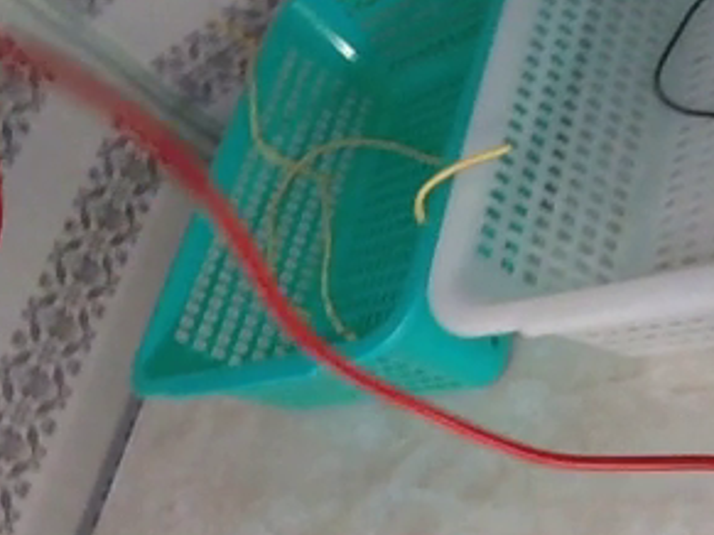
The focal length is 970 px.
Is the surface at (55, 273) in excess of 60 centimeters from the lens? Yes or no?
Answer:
Yes
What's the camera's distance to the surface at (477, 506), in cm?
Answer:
49.0
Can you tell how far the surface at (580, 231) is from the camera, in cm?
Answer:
48.2
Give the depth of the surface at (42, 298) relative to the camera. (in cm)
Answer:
88.4
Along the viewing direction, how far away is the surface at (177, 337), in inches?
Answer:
25.1
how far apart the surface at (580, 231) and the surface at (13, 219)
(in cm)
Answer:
57.7
